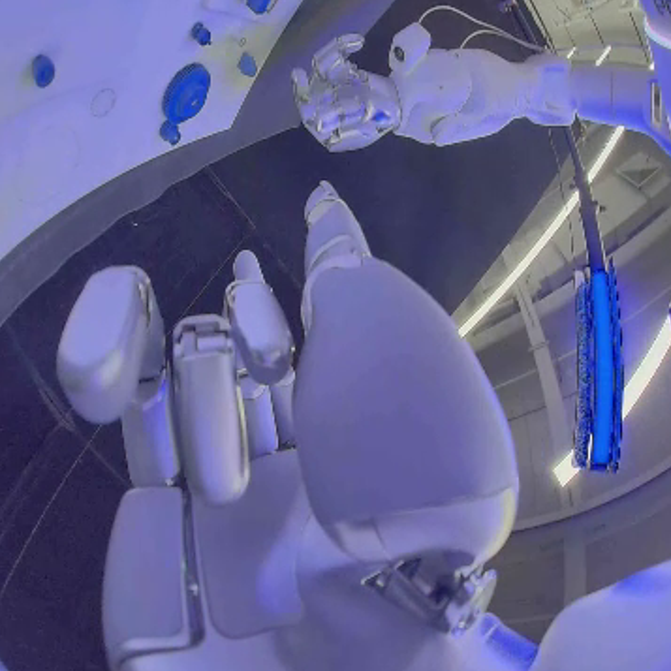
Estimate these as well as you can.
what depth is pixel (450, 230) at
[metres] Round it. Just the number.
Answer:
1.10
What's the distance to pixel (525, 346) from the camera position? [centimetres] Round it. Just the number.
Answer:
241
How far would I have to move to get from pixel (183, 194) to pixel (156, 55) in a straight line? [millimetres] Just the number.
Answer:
726
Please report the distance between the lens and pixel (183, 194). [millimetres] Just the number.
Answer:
715
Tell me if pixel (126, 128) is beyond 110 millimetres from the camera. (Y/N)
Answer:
Y.
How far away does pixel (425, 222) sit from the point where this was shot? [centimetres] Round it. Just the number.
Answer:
108
